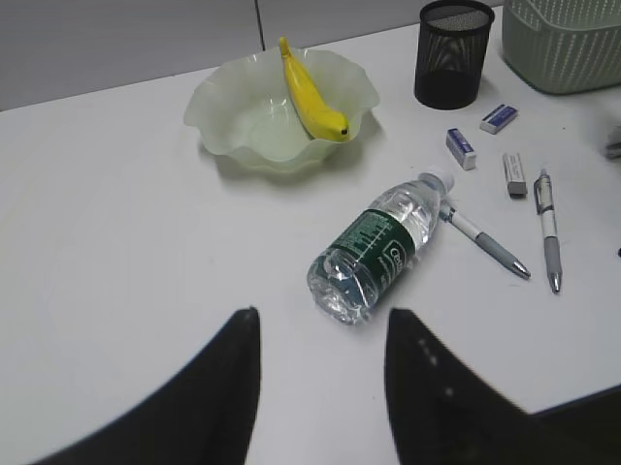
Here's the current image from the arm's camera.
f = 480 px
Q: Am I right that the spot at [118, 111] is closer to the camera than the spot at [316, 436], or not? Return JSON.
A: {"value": false}
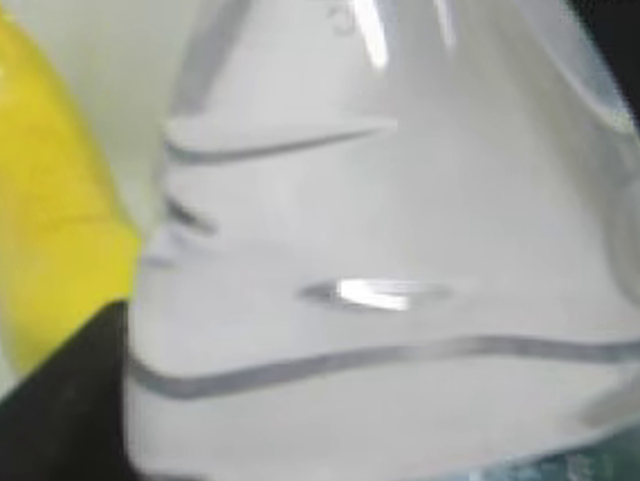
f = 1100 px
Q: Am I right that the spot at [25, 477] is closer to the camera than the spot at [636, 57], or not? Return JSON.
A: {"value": true}
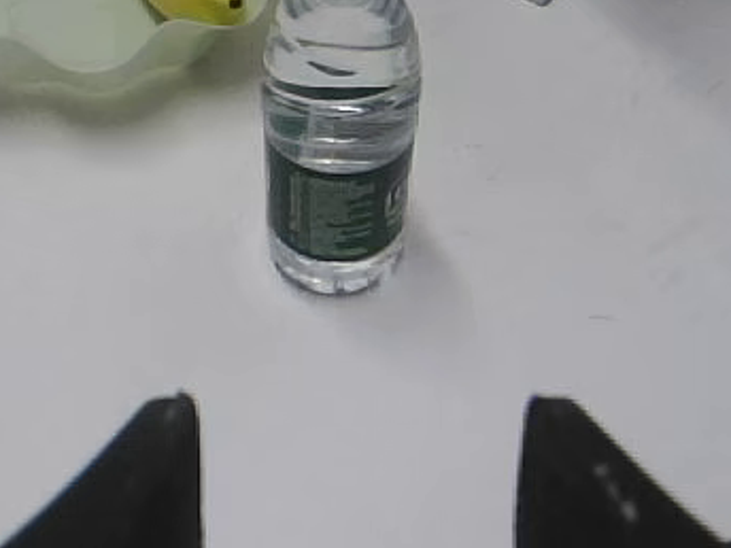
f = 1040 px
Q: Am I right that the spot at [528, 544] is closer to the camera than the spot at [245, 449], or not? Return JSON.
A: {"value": true}
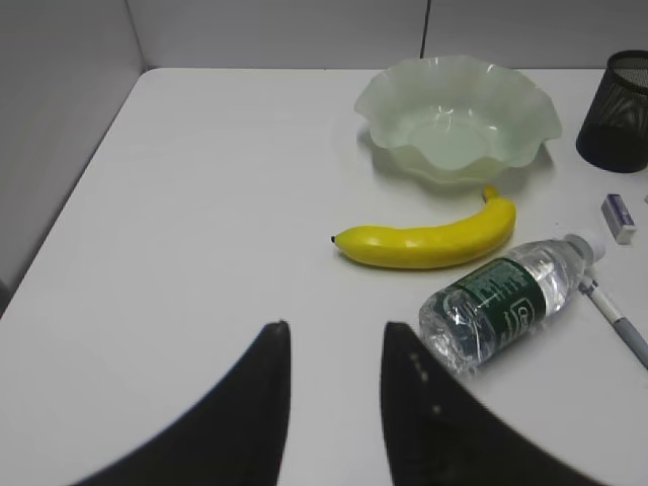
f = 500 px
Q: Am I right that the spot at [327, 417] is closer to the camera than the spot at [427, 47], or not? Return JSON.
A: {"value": true}
